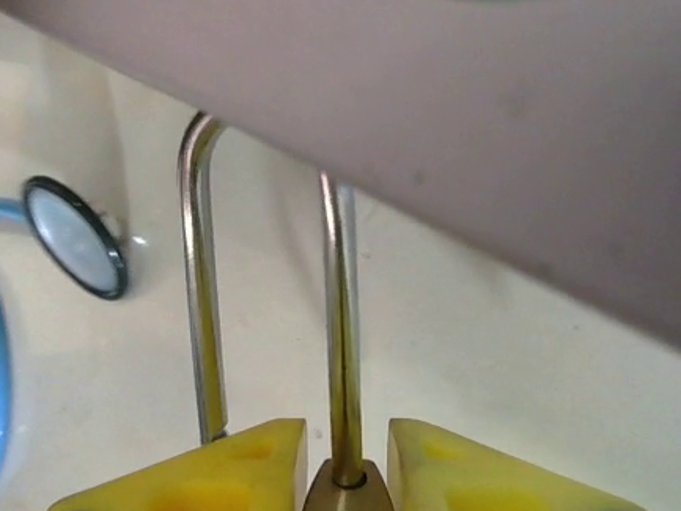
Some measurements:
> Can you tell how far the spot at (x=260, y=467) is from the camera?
7.4 centimeters
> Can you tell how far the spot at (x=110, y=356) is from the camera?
19.4 centimeters
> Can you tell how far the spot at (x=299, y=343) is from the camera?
13.5 centimeters
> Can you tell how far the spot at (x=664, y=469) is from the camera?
8.6 centimeters
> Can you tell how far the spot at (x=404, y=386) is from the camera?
11.6 centimeters
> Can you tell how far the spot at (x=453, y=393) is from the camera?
10.9 centimeters
